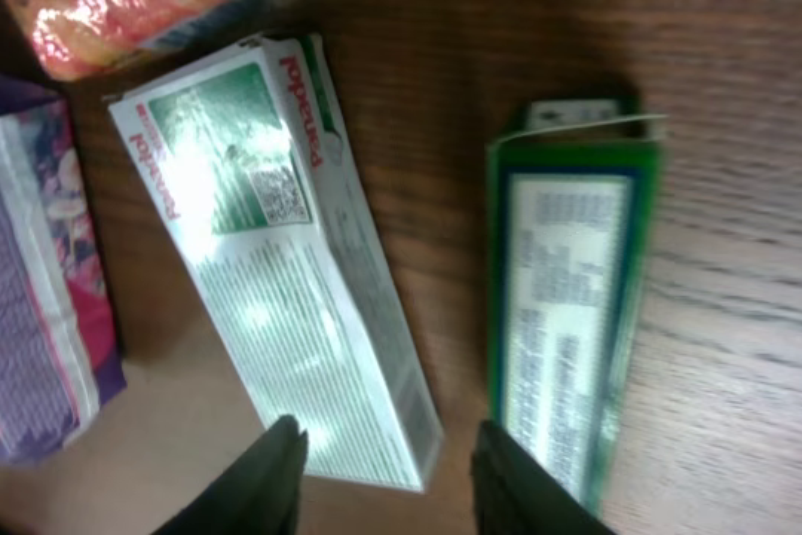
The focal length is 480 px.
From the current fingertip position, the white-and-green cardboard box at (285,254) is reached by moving 2 centimetres left, 3 centimetres up and 3 centimetres forward.
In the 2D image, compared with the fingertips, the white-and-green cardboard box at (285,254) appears higher.
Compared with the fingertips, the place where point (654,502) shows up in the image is lower.
